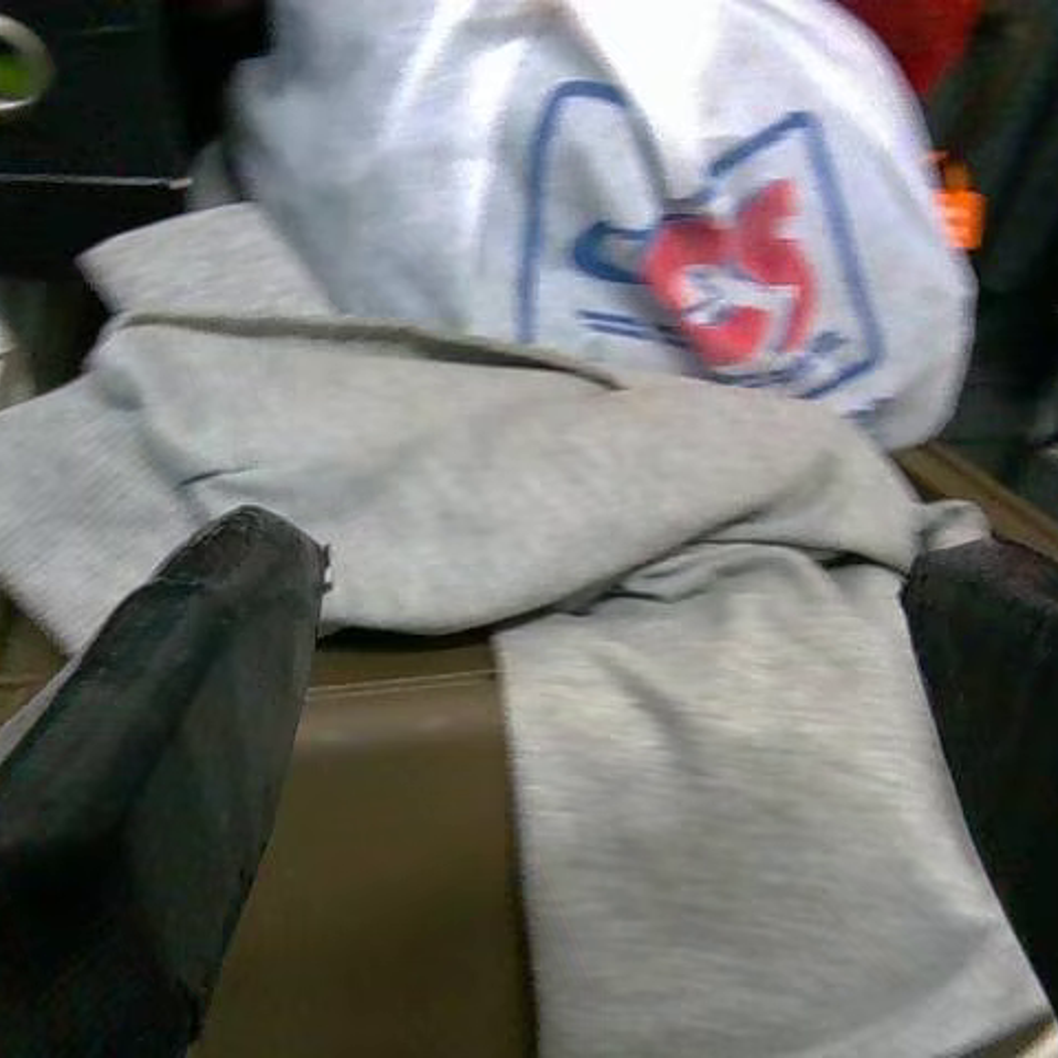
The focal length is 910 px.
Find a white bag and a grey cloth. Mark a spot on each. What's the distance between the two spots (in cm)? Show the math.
White bag: at (651, 199), depth ≈ 30.0 cm
Grey cloth: at (563, 488), depth ≈ 23.5 cm
Difference across the image ≈ 10.3 cm
Depth difference = 30.0 - 23.5 = 6.5 cm
Distance = sqrt(difference across the image^2 + depth difference^2) = sqrt(10.3^2 + 6.5^2) = 12.2 cm
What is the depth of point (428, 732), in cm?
20.6
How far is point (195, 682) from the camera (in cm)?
6.8
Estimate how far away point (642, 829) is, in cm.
21.8
